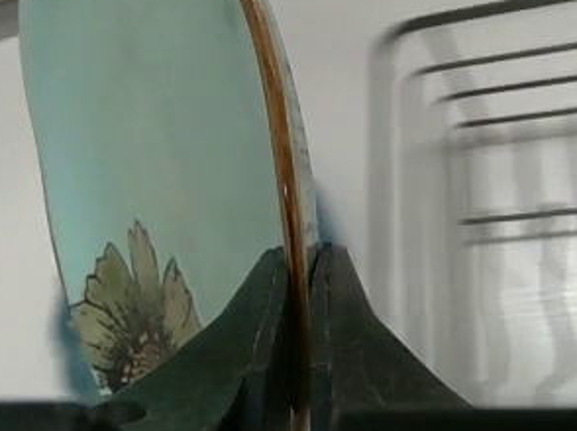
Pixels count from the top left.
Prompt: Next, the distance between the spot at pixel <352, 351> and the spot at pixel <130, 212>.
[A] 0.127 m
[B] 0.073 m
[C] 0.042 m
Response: A

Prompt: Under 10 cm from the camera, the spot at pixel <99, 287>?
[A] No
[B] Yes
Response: A

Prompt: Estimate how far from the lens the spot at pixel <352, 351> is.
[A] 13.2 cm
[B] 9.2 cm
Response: B

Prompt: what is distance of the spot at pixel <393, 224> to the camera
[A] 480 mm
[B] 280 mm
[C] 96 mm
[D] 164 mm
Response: A

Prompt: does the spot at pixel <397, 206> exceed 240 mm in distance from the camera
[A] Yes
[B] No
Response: A

